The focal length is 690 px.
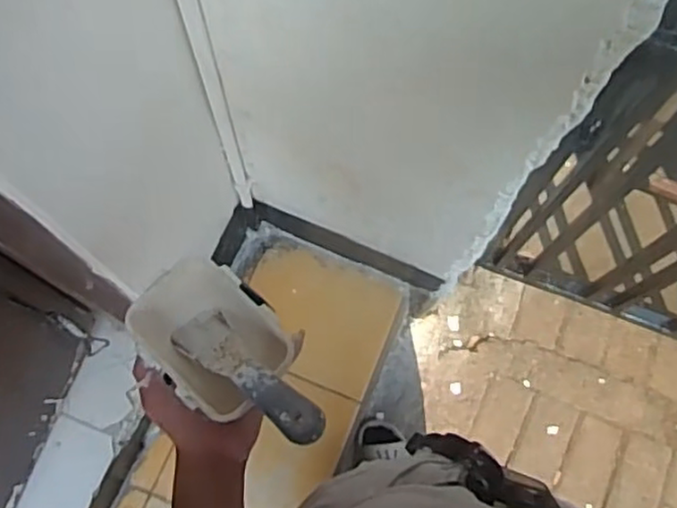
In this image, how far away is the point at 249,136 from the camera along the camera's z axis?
1.007 meters

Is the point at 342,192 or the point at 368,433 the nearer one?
the point at 342,192

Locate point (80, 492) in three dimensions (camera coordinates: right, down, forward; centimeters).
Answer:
(-41.2, 38.0, 109.9)

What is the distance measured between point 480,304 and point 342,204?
623 mm

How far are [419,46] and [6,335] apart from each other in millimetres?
620

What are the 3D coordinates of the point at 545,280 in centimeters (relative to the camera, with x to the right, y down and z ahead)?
(44.4, 5.7, 148.2)

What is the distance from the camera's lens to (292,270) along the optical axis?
4.431ft

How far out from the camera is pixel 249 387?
0.565 meters

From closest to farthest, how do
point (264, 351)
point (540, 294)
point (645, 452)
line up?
1. point (264, 351)
2. point (645, 452)
3. point (540, 294)

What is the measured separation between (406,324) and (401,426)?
0.733 ft

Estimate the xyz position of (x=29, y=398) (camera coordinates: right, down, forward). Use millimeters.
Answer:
(-446, 209, 995)

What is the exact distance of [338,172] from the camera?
100.4cm

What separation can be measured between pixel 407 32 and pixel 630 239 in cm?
121.2

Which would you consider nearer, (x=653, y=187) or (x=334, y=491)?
(x=334, y=491)

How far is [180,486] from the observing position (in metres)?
0.577

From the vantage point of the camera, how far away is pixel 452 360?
1.549 meters

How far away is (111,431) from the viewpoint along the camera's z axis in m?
1.133

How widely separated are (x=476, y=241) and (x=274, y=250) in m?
0.478

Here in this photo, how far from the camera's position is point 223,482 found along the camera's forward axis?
58.3 centimetres

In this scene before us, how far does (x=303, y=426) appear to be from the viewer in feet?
1.743

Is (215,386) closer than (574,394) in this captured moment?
Yes

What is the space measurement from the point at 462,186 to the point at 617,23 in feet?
1.164

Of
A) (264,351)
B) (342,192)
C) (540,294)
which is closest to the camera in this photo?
(264,351)
